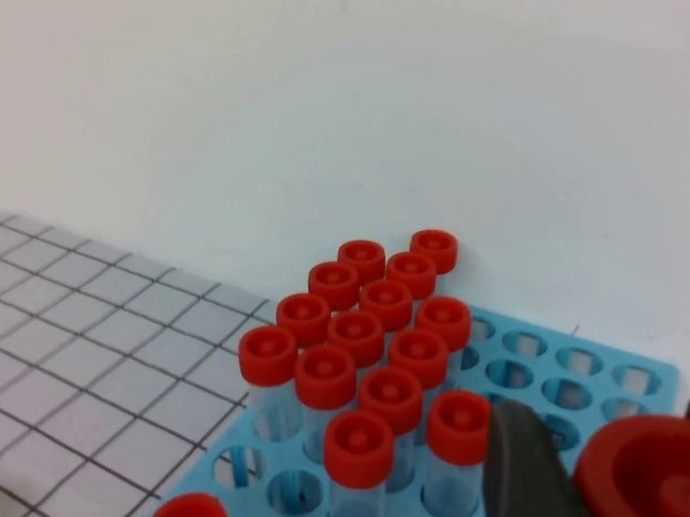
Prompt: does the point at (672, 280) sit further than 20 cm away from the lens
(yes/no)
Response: Yes.

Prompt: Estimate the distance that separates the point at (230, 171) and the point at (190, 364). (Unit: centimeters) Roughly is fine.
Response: 14 cm.

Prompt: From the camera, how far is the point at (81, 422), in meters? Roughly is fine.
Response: 0.42 m.

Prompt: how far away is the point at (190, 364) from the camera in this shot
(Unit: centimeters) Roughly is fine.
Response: 46 cm.

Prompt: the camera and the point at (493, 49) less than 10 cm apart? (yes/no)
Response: No.

